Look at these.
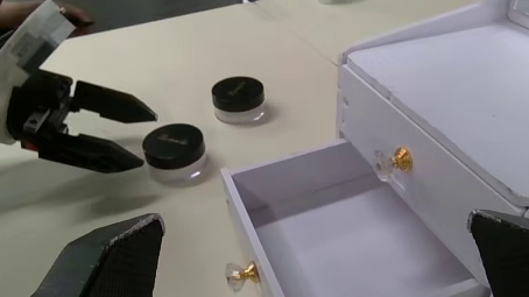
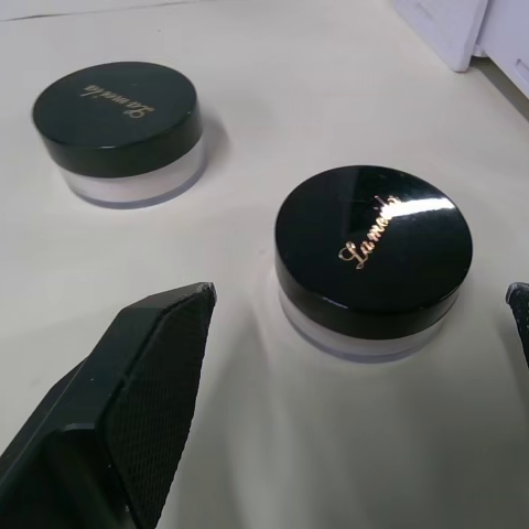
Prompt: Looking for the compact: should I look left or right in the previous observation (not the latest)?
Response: left

